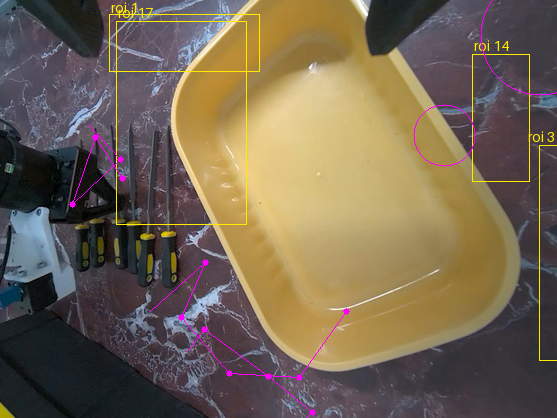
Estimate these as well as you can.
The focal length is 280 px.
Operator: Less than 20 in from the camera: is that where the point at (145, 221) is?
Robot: Yes
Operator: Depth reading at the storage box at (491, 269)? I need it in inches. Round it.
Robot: 7 in
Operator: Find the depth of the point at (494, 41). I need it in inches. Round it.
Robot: 9 in
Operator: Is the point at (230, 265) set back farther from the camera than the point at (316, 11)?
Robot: Yes
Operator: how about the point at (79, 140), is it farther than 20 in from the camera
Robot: No
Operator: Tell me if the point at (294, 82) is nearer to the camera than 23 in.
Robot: Yes
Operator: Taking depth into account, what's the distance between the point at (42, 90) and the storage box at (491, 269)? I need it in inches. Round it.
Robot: 22 in
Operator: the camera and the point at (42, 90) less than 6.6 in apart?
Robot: No
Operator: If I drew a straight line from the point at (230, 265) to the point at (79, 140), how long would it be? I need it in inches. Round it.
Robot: 11 in
